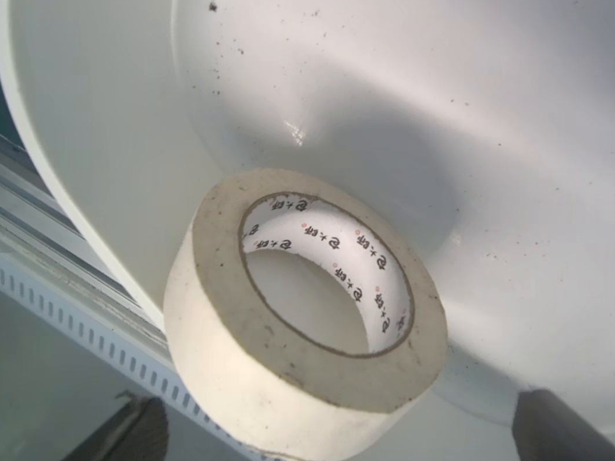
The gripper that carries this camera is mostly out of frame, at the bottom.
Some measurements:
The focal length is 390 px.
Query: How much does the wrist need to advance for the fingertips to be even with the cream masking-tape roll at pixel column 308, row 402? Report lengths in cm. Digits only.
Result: 1.7
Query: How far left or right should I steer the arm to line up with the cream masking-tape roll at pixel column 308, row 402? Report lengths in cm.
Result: 0.7 left
